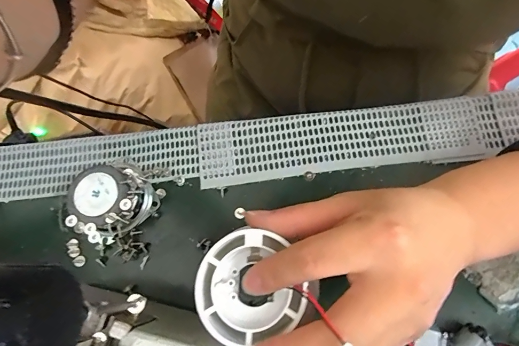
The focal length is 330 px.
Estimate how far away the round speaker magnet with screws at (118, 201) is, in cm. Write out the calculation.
Edges: (65, 199), (159, 199)
Actual size ≈ 7.1 cm
Size in pixels = 159 - 65 = 94 px
Distance = focal length · actual size / size in pixels = 330 · 7.1 / 94 = 24.9 cm
